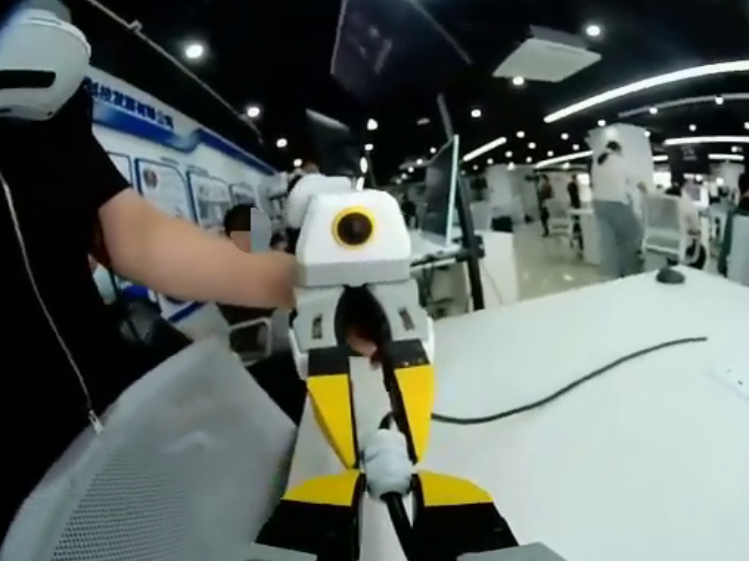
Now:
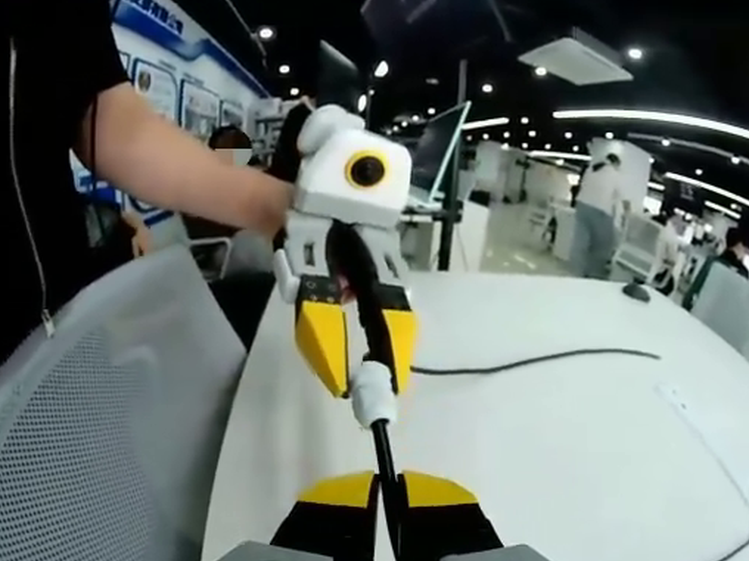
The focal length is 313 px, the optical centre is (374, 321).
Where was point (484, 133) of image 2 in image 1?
[488, 158]
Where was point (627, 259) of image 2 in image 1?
[655, 243]
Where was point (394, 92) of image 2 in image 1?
[390, 141]
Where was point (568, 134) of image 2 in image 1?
[564, 135]
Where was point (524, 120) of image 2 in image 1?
[519, 134]
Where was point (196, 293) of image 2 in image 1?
[236, 378]
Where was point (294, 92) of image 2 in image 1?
[297, 163]
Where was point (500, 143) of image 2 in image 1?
[506, 164]
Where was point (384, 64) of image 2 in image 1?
[371, 117]
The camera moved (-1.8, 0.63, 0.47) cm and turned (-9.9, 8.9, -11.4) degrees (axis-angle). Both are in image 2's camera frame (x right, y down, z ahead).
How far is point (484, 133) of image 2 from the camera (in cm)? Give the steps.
Same point in image 1: (488, 158)
Lens distortion: too large to triangulate
Estimated depth ≈ 488.9 cm
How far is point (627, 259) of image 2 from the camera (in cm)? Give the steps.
Same point in image 1: (655, 243)
Lens distortion: too large to triangulate
Estimated depth ≈ 227.0 cm
